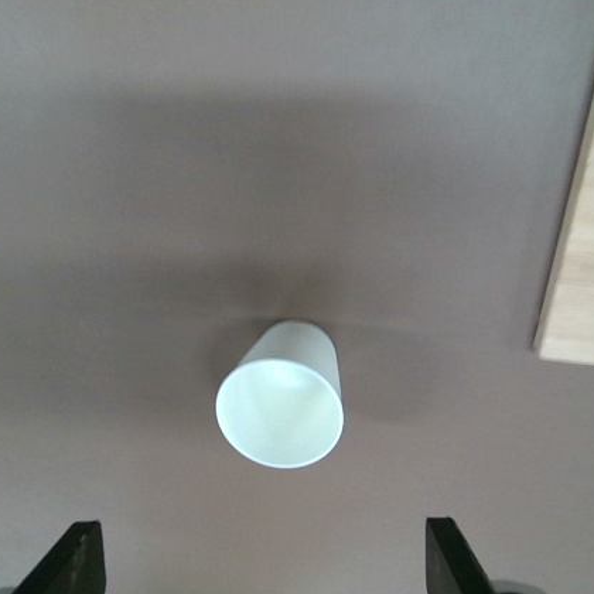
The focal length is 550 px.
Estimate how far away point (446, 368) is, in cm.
38.5
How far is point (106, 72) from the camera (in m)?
0.34
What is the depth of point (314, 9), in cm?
30.6
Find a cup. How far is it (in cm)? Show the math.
Position in the image: (276, 437)
Edge pixels: (280, 323), (280, 467)
Size in the image = 467 − 323 = 144 px
True size ≈ 9.7 cm
Distance = focal length × true size / size in the image = 550 × 9.7 / 144 = 37.0 cm
